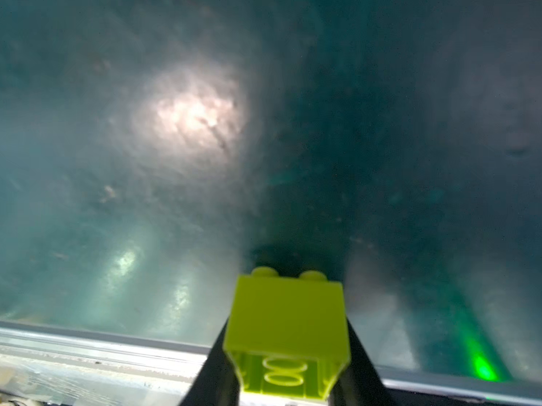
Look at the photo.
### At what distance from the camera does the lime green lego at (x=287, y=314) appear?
The camera is 2.8 in from the lime green lego at (x=287, y=314).

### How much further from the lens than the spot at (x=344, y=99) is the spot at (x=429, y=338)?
About 2.4 in further away.

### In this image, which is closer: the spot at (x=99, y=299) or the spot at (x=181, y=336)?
The spot at (x=99, y=299) is closer to the camera.

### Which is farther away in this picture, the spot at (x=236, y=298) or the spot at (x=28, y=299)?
The spot at (x=28, y=299), it's more distant.

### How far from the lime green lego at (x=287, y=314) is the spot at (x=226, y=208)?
Somewhere around 1.3 in.

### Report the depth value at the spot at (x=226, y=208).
I'd say 2.6 in.

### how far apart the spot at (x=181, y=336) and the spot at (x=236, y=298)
4.0 in or so.

